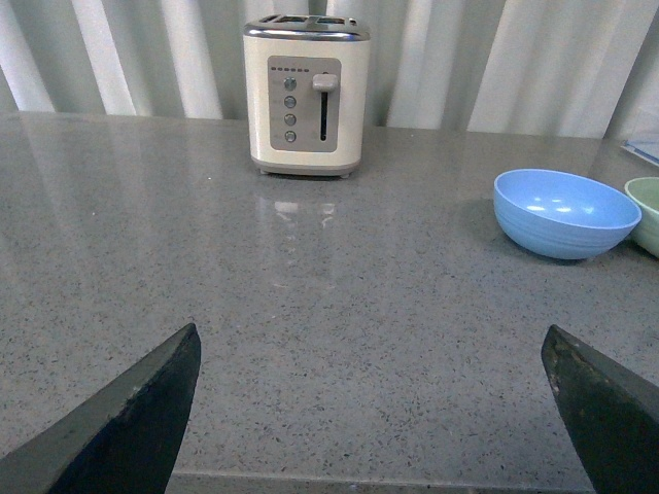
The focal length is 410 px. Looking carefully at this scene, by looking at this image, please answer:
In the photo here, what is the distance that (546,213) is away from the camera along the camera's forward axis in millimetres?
461

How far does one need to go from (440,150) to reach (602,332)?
45.1cm

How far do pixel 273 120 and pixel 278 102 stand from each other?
0.024 m

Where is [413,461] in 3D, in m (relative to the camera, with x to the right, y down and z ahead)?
(0.047, 0.115, 0.226)

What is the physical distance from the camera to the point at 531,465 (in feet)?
0.740

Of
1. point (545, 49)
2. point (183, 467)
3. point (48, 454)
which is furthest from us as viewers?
point (545, 49)

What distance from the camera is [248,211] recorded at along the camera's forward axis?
48.1 centimetres

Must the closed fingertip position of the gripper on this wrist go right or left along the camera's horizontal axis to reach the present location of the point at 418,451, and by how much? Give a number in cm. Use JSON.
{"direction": "right", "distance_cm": 4.2}

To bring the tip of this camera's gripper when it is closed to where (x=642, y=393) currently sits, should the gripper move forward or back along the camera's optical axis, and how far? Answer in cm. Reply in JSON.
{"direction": "back", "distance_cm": 2.7}

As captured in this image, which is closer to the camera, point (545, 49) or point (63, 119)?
point (545, 49)

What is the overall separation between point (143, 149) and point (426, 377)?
22.89 inches

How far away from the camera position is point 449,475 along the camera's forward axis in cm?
21.9

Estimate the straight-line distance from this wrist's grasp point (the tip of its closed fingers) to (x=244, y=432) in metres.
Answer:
0.170

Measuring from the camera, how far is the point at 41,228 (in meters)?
0.433

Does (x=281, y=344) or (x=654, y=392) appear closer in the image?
(x=654, y=392)

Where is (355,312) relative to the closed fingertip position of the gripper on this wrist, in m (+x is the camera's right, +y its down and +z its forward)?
(0.013, 0.026, 0.231)

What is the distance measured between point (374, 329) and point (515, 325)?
0.372 ft

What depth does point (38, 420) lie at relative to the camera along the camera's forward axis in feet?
0.789

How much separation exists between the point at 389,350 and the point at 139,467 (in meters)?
0.239

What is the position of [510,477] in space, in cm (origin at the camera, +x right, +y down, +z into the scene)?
(9.8, 12.1, 22.0)

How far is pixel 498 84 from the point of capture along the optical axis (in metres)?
0.743

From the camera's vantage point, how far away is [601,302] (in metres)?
0.353

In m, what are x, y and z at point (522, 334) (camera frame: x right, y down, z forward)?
(0.149, 0.063, 0.315)

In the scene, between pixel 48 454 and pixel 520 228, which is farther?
pixel 520 228

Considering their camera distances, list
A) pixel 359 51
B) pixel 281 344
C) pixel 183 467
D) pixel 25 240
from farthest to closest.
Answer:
1. pixel 359 51
2. pixel 25 240
3. pixel 281 344
4. pixel 183 467

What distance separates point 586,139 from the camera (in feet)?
2.607
